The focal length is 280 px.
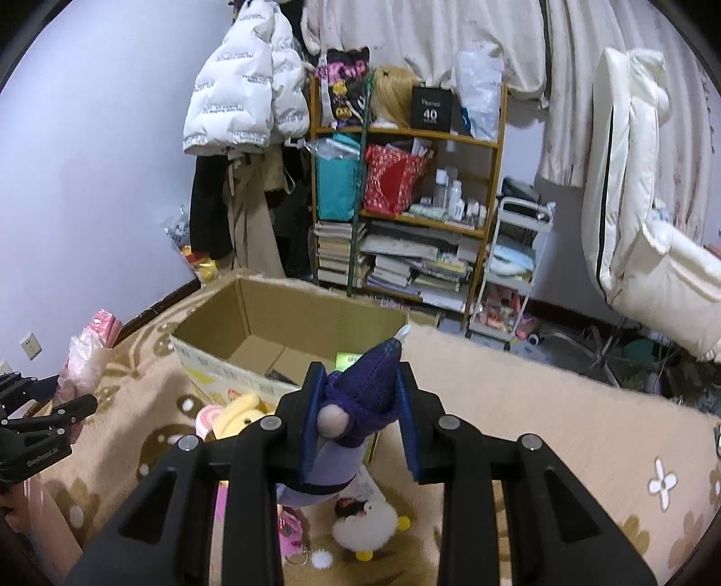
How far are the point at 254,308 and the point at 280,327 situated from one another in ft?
0.16

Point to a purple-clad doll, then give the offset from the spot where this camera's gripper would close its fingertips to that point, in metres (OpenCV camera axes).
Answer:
(356,401), offset (-0.002, 0.000, -0.034)

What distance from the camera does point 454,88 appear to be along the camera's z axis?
0.74m

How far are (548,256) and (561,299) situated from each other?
24.8 centimetres

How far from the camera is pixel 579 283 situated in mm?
1028

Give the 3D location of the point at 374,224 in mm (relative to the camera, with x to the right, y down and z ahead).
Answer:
(60, -300, 1097)

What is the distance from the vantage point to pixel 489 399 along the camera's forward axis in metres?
0.35

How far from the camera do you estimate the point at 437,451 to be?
0.07 meters

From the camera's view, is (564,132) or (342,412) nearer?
(342,412)

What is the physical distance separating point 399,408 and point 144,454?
356 millimetres

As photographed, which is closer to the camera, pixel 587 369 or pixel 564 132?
pixel 564 132

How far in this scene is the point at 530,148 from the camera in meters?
0.87

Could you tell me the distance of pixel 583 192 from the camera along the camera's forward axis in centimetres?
83.1

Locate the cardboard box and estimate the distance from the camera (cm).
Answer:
(253, 325), 41.2 cm

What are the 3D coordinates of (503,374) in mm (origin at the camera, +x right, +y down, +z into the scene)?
(227, 119, 387)

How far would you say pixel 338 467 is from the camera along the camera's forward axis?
3.96 inches

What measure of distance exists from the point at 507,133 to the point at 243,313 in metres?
1.17

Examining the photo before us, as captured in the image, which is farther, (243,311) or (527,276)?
(527,276)

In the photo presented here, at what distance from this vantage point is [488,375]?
387mm
